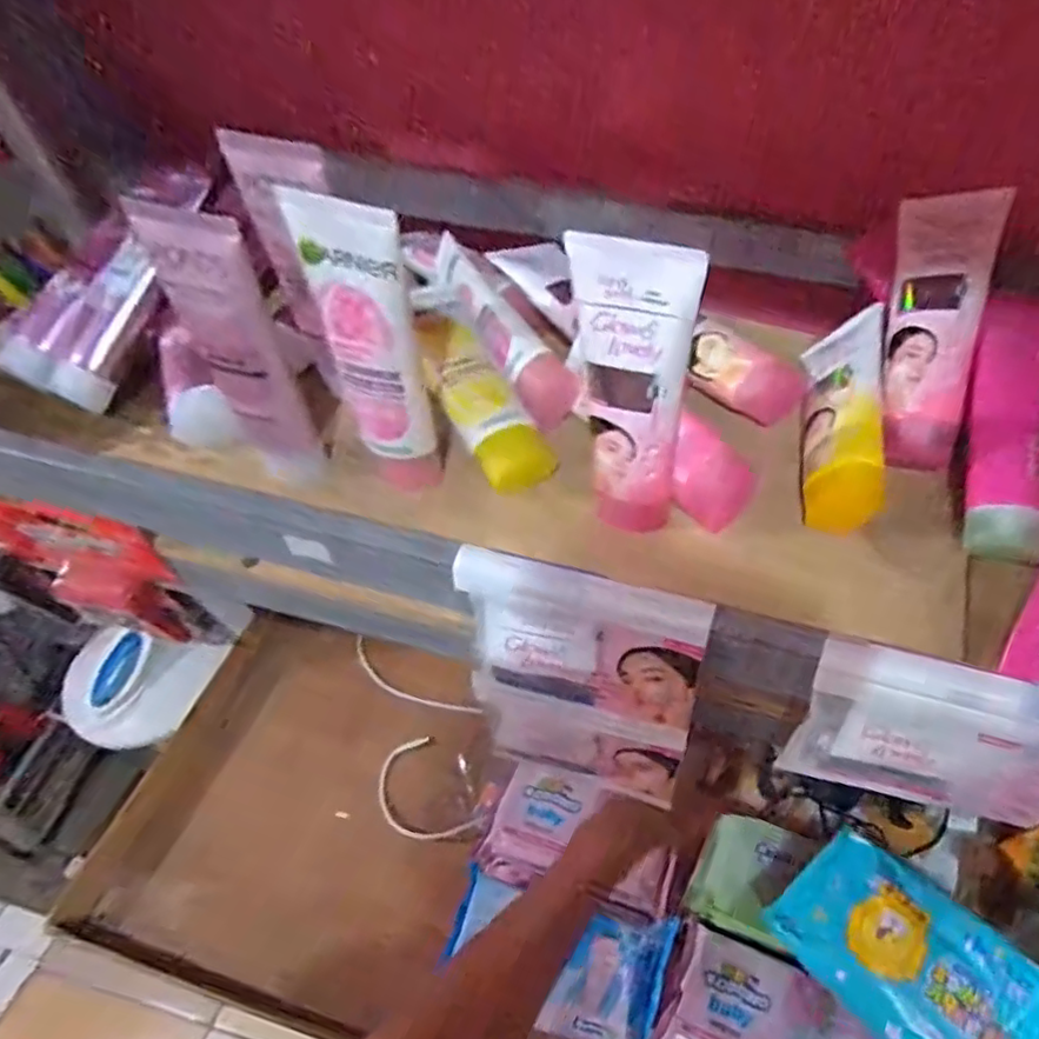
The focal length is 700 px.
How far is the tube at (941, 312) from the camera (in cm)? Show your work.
Edge pixels: (959, 192), (894, 466)
Actual size ≈ 16.2 cm
Size in pixels = √((959 - 894)² + (466 - 192)²) = 282 px
Depth = focal length × actual size / size in pixels = 700 × 16.2 / 282 = 40.2 cm
